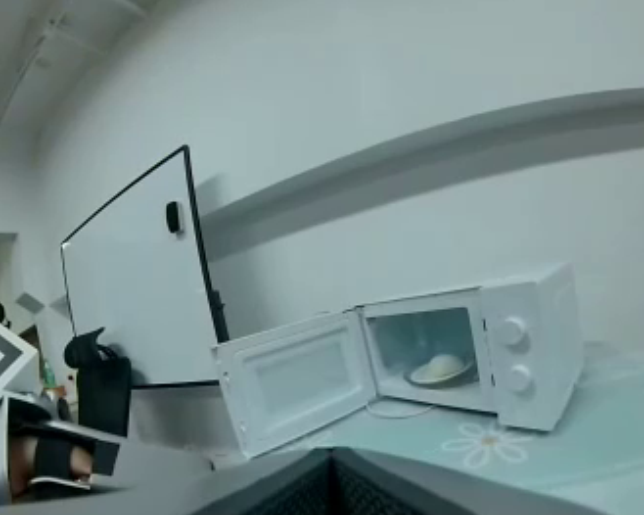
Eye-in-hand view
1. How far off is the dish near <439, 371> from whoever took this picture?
The dish near <439, 371> sits about 62.3 centimeters away.
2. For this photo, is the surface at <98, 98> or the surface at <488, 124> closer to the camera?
That's the surface at <488, 124>.
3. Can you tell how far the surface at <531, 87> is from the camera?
I'd say 76.5 centimeters.
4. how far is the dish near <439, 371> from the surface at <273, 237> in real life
About 85.2 centimeters, straight-line.
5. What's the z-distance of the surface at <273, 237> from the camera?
About 123.9 centimeters from the camera.
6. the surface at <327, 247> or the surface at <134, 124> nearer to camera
The surface at <327, 247> sits closer.
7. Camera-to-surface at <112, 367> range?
About 113.0 centimeters.
